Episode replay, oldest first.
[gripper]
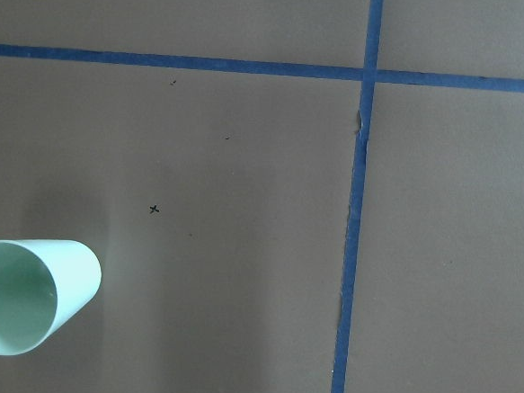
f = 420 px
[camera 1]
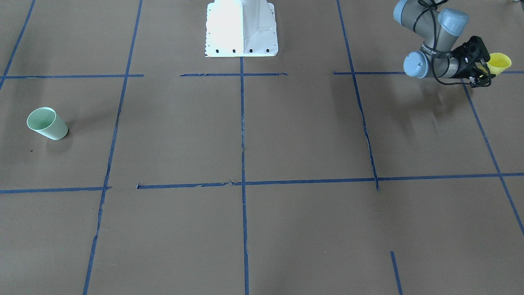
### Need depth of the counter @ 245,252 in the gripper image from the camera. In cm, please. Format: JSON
{"value_cm": 33.9}

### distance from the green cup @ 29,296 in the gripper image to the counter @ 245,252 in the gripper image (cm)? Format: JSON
{"value_cm": 17.7}

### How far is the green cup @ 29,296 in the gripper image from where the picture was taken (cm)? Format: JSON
{"value_cm": 33.3}

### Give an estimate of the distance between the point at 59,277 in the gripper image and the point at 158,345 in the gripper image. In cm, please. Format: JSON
{"value_cm": 11.2}

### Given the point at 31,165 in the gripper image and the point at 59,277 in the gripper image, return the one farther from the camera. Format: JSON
{"value": "point at 31,165 in the gripper image"}

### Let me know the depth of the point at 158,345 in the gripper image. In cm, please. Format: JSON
{"value_cm": 34.6}

